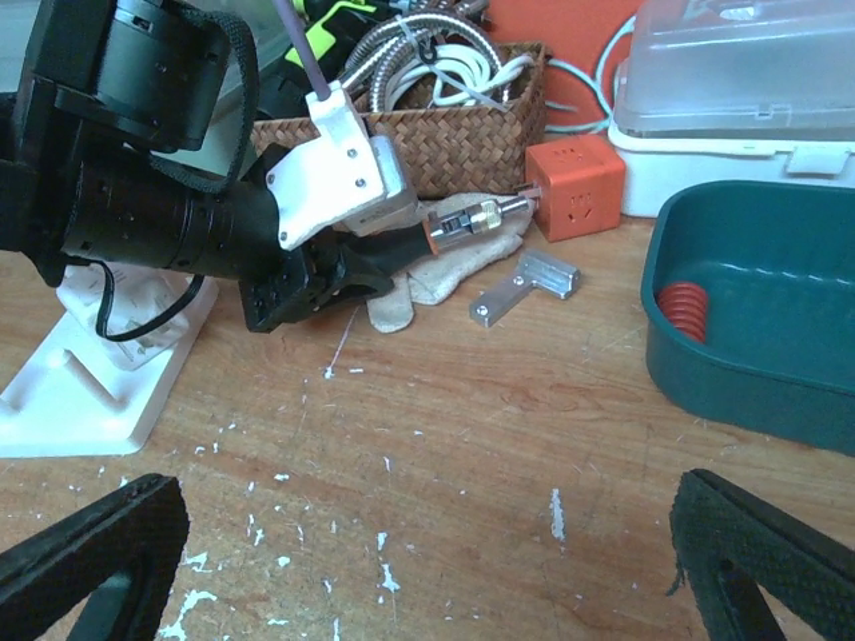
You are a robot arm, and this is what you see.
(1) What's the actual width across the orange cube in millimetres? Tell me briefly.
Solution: 62 millimeters, roughly.
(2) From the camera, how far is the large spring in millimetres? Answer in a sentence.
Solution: I'd say 309 millimeters.
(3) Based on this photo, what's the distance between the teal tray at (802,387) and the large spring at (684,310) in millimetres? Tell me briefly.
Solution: Estimated: 86 millimeters.
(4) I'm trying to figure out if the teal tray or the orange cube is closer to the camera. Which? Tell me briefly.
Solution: the teal tray
